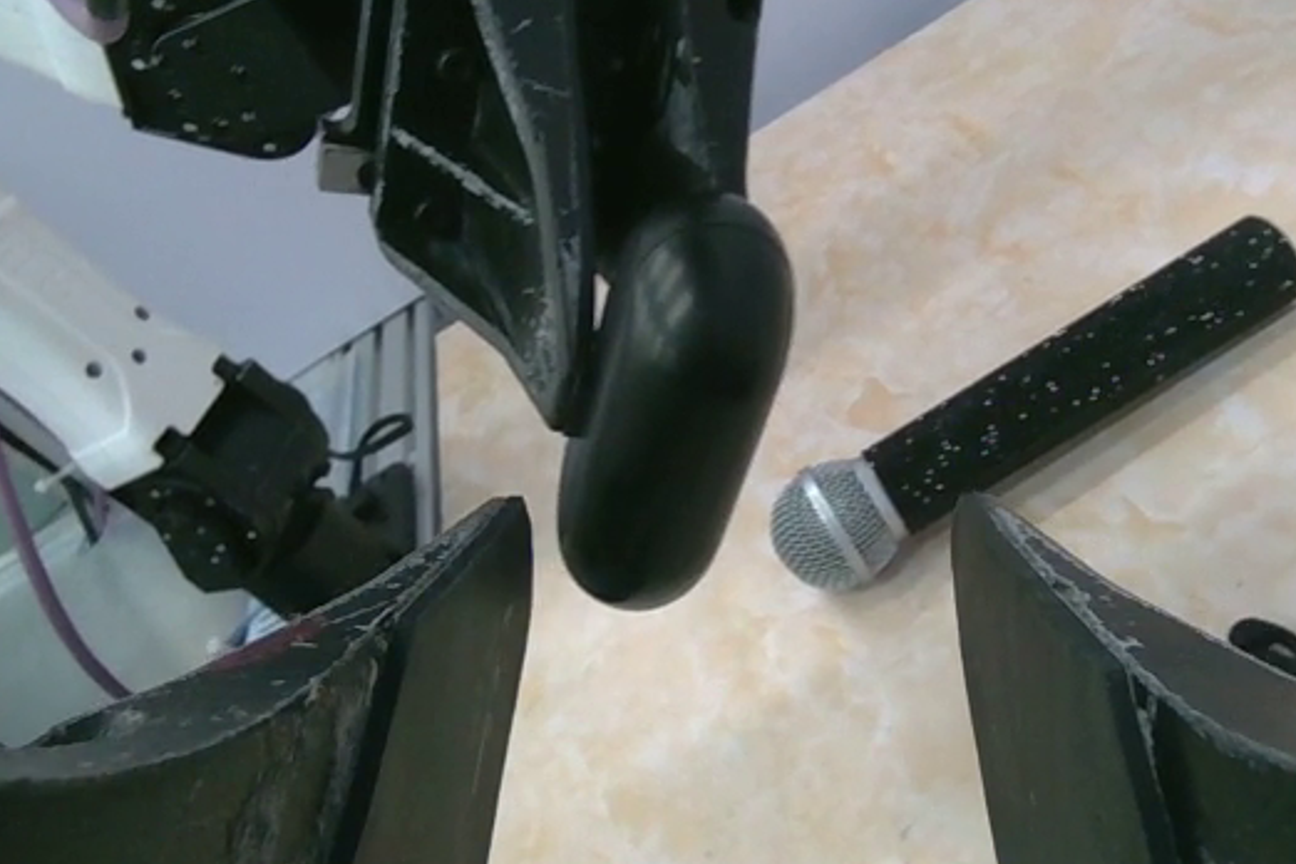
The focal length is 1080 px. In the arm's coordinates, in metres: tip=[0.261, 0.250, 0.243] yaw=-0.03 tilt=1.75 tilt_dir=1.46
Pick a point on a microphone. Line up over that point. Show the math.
Microphone: at (1133, 346)
Spot straight below the gripper: (744, 520)
Gap right in the image ≈ 0.071 m
Gap up in the image ≈ 0.228 m
Image right, in the arm's axes = (cos(yaw), sin(yaw)) = (cos(-0.03), sin(-0.03)) = (1.000, -0.030)
Image up, in the arm's axes = (-sin(yaw), cos(yaw)) = (0.030, 1.000)
Move = gap right * image right + gap up * image up = 0.071 * (1.000, -0.030) + 0.228 * (0.030, 1.000) = (0.078, 0.226) m
Target = tip + move = (0.261, 0.250) + (0.078, 0.226) = (0.339, 0.476) m
Length of the move = sqrt(0.078^2 + 0.226^2) = 0.239 m
Already lined up (within 0.02 m)? 0.239 >= 0.02, so no
